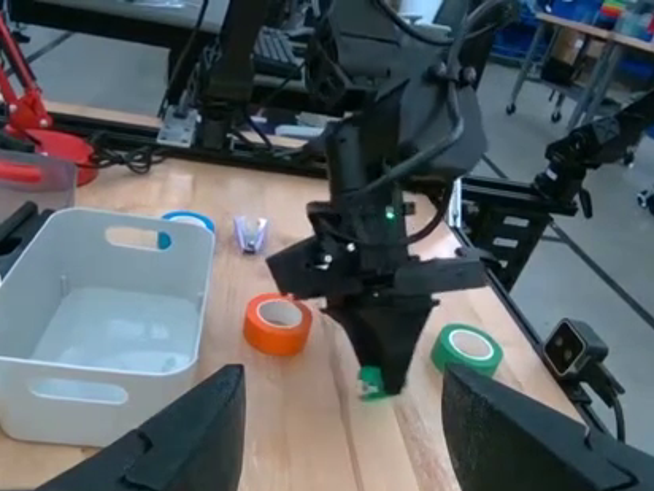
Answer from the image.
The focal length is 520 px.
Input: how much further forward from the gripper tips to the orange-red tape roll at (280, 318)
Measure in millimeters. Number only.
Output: 346
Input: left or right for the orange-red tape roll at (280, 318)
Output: left
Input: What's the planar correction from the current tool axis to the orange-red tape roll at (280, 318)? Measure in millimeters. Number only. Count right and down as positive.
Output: [-23, 132]
